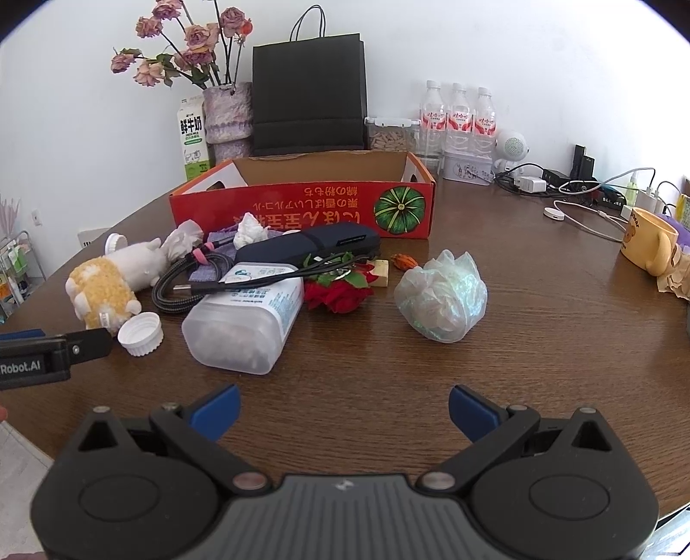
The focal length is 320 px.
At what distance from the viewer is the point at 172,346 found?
23.2cm

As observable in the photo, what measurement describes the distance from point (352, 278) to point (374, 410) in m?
0.10

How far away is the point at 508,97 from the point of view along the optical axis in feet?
1.91

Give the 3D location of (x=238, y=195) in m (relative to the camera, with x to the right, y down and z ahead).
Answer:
(-0.124, -0.133, 0.338)

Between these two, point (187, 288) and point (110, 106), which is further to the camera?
point (110, 106)

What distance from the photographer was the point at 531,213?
0.47 meters

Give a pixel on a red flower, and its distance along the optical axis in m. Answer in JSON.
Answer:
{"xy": [337, 293], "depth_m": 0.233}

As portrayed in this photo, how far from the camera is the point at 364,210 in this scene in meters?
0.35

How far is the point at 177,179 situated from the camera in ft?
2.76

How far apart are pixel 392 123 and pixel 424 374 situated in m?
0.58

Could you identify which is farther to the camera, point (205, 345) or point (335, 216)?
point (335, 216)

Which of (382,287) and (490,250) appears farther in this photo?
(490,250)

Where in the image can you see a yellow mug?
[649,241]

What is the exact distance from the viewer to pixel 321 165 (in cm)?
52.2

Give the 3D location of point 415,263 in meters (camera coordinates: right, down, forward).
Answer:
(0.066, -0.045, 0.302)

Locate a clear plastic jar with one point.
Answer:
[246, 319]

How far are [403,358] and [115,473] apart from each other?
193 mm

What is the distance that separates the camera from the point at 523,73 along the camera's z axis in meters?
0.53

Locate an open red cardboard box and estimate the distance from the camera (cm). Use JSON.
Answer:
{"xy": [302, 206], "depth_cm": 34.8}

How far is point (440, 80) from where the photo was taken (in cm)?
59.6

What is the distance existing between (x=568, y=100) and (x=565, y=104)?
0.062 ft

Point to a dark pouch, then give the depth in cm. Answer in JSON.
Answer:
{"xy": [311, 245], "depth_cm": 28.4}

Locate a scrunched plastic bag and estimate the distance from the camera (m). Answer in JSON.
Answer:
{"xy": [442, 297], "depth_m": 0.204}
